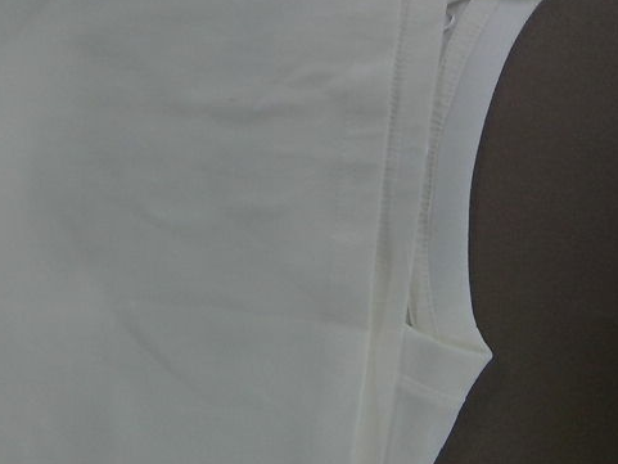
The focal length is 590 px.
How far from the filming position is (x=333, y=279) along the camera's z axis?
10.34 inches

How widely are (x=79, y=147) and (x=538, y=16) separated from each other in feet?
0.705

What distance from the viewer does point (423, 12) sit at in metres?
0.260

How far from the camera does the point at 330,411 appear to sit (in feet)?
0.863

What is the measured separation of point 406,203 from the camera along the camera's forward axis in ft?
0.859

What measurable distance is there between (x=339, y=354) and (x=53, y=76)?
0.176 m

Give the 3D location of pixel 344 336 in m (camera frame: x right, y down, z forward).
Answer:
(0.016, 0.046, 0.263)

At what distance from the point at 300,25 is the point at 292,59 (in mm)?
16

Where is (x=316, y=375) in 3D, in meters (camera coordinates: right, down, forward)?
(0.004, 0.063, 0.263)

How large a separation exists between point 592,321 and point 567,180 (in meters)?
0.064

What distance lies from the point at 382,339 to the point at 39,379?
150 millimetres

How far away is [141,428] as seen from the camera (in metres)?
0.266

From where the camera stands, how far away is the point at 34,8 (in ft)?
0.868

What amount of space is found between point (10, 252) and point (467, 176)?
0.204 m

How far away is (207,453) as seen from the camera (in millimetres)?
265

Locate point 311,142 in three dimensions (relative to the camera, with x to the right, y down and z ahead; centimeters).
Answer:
(0.1, -4.0, 26.3)

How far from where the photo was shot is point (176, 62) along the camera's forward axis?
0.264 metres

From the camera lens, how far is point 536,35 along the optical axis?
0.263 metres
